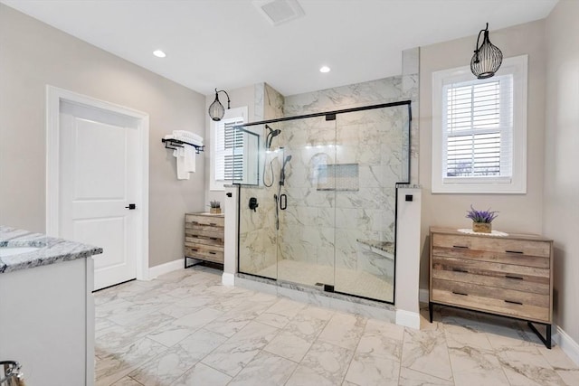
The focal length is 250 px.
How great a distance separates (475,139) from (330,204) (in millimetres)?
1798

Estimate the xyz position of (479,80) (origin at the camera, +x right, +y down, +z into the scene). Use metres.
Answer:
(1.91, -1.13, 2.50)

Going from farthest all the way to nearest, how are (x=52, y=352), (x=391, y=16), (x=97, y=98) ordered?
(x=97, y=98) > (x=391, y=16) > (x=52, y=352)

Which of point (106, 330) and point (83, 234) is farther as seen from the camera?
point (83, 234)

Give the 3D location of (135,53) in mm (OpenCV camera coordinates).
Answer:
(-1820, -1644, 2926)

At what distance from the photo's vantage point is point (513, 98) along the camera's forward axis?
2.37m

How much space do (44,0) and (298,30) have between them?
2.20 meters

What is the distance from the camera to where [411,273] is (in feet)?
7.21

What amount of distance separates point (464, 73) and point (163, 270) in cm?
435

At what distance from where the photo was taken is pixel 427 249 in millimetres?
2689

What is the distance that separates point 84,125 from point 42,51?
0.72 metres

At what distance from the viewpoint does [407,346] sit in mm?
1914

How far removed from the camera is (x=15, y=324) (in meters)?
0.90

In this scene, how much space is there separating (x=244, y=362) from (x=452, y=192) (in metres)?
2.48

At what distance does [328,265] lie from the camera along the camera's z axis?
338cm

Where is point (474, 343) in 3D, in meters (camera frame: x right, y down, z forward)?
(1.46, 1.19, 1.96)

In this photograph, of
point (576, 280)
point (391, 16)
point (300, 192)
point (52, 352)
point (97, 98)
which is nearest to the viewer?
point (52, 352)

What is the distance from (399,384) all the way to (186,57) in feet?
12.1

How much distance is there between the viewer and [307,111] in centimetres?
411

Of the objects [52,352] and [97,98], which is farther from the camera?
[97,98]

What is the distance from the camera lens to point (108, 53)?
9.45 ft

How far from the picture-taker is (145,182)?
3.27 meters
